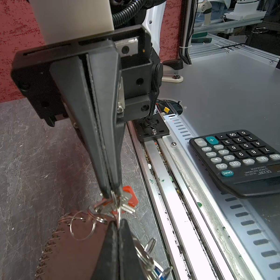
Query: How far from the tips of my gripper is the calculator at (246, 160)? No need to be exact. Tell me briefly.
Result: 259 mm away.
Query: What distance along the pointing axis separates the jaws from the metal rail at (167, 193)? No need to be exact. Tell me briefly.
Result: Around 132 mm forward.
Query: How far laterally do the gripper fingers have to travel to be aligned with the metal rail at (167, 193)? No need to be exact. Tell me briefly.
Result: Just about 84 mm to the right.
